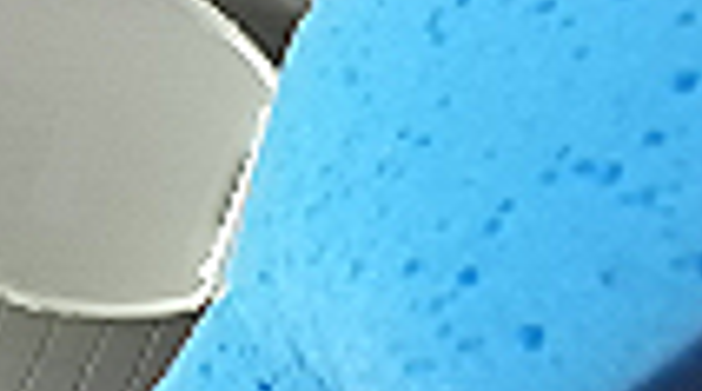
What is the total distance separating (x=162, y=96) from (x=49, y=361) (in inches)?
20.23

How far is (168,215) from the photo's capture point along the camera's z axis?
62.9 centimetres

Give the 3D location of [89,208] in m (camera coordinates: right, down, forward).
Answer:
(-0.274, 0.014, 0.593)

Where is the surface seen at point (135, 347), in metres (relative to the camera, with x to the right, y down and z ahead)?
(-0.362, 0.256, 0.953)

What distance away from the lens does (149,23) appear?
606mm

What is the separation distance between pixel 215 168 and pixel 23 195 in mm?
196

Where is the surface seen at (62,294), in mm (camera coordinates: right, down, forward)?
(-293, 101, 573)

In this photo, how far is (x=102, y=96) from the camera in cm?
59.4

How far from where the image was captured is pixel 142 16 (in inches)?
23.69

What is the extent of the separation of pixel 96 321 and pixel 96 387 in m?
0.12

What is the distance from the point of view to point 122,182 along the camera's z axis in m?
0.61

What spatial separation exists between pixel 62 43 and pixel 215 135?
0.18 metres

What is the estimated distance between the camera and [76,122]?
1.919 ft

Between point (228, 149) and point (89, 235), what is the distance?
0.575 ft

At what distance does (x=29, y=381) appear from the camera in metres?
0.86

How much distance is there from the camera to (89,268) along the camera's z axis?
590 millimetres

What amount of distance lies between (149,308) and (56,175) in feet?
0.55

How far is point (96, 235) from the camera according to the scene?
0.59 metres
